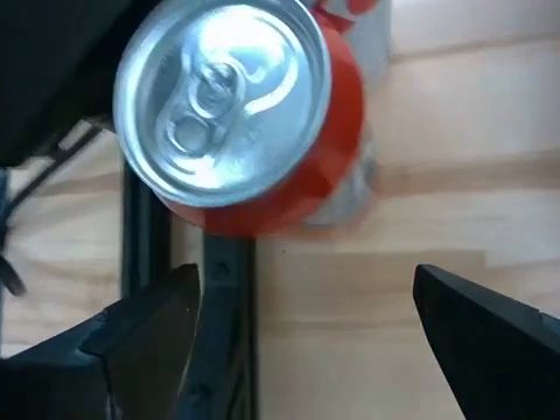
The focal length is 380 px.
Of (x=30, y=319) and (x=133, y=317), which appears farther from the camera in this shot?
(x=30, y=319)

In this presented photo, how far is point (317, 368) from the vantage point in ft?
0.64

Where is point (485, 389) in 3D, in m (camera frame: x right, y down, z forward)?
(0.042, 0.037, 0.077)

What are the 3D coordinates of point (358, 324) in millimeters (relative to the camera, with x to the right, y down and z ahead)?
(40, 59, 192)

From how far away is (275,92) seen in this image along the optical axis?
82 millimetres

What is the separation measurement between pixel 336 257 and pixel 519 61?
0.13 m

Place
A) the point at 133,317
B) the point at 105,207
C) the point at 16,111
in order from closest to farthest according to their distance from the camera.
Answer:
the point at 133,317, the point at 16,111, the point at 105,207

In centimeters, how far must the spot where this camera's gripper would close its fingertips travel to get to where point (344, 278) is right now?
9.2

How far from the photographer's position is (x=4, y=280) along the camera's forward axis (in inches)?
10.32

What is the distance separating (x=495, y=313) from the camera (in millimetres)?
74

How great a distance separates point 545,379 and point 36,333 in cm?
29.7

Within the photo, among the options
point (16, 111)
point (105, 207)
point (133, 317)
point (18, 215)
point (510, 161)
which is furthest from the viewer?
point (18, 215)

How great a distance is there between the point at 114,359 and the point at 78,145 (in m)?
0.24

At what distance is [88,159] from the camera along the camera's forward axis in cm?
26.0

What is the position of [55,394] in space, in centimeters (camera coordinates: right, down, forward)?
(-2.8, 2.3, 4.6)

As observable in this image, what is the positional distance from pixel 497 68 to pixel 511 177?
0.05 m

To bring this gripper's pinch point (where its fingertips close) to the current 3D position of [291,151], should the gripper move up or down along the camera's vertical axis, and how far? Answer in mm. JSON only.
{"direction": "up", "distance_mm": 32}

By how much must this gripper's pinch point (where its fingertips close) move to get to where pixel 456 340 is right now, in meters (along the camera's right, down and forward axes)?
(0.032, 0.009, -0.023)

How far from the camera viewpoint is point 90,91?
0.11 metres

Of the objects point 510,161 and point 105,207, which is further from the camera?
point 105,207

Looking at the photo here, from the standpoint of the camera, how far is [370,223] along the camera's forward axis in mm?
196

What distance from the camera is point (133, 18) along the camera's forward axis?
9.9 cm

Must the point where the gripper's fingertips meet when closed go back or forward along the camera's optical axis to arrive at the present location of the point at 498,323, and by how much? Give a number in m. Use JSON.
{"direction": "back", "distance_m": 0.037}

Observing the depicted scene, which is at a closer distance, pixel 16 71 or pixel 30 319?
pixel 16 71

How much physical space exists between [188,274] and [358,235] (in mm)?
119

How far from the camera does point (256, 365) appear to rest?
204mm

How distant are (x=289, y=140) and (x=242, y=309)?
5.48 inches
